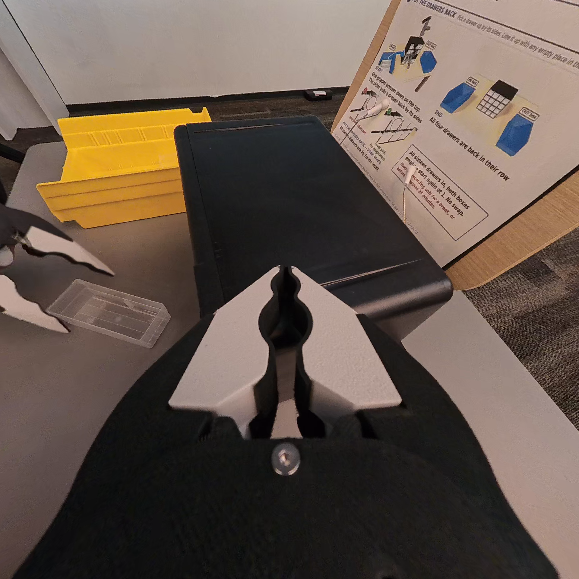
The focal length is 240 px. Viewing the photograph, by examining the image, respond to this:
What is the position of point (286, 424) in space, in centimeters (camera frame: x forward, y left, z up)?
(29.9, 0.4, -16.6)

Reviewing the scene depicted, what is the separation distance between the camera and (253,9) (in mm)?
2060

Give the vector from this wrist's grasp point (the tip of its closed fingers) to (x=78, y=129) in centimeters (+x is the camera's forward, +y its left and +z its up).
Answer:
(33.0, 41.8, 30.4)

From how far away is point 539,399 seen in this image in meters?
0.333

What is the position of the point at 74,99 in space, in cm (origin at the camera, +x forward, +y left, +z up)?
(211.7, 187.3, 165.7)

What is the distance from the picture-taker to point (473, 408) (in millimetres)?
323

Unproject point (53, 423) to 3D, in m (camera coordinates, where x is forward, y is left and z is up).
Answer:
(0.285, 0.276, -0.157)

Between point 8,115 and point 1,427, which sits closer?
point 1,427

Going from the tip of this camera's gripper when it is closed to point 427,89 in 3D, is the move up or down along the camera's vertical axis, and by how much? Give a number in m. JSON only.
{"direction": "up", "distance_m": 0.205}

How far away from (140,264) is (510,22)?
52.1 centimetres

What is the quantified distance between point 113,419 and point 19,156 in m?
2.149

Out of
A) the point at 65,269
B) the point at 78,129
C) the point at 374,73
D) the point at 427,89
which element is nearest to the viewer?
the point at 427,89

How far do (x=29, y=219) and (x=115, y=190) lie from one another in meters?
0.148

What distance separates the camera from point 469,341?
14.78 inches

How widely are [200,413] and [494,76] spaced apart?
0.336 meters

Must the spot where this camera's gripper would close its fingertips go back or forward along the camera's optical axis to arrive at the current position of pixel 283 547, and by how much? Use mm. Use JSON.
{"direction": "back", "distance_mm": 114}

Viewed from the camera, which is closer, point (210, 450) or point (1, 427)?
point (210, 450)

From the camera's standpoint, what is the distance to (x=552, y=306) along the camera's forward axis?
1.304 metres

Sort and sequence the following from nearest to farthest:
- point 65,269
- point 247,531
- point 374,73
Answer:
point 247,531, point 374,73, point 65,269

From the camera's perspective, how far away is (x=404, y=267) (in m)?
0.167

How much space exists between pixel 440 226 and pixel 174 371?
282 millimetres

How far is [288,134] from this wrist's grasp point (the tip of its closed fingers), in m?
0.183

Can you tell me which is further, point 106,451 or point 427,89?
point 427,89

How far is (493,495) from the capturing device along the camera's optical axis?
48 mm

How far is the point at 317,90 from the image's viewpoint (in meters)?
2.693

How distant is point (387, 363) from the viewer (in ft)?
0.248

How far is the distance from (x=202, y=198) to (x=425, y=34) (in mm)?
307
